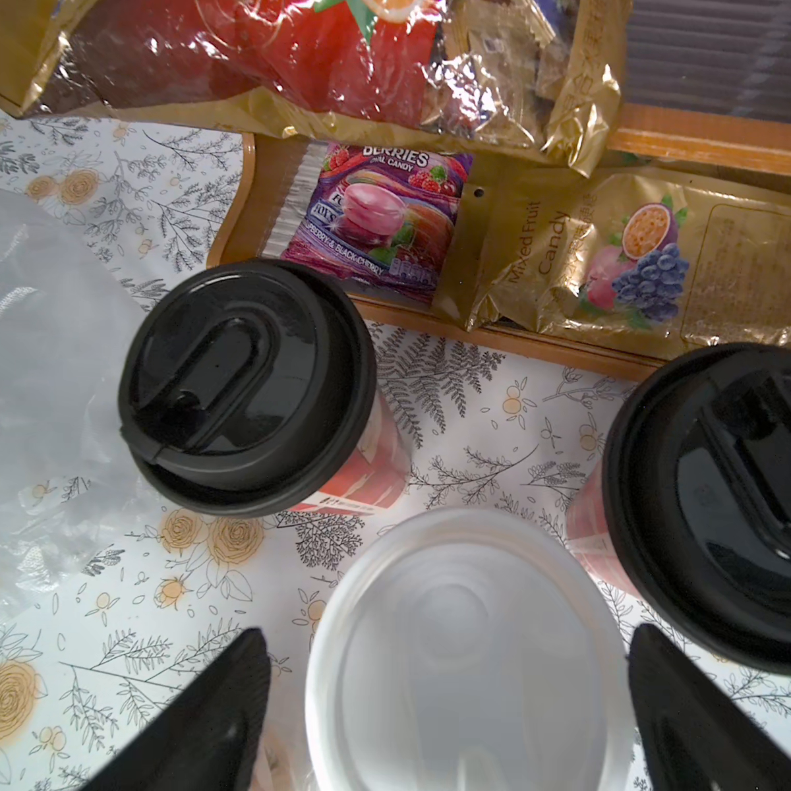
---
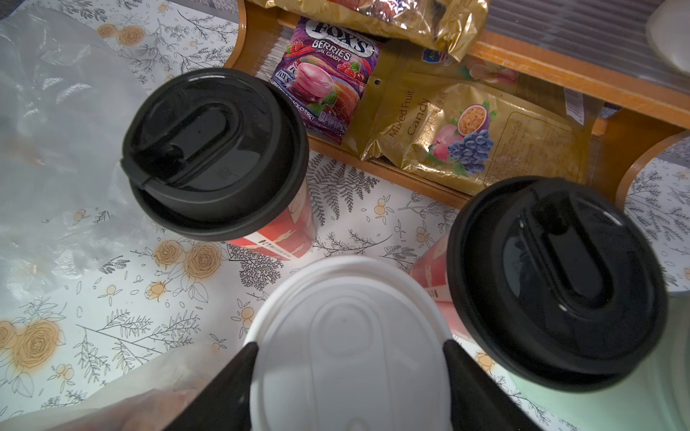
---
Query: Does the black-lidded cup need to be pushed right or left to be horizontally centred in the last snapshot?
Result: right
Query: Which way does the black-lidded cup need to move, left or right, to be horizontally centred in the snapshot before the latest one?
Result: left
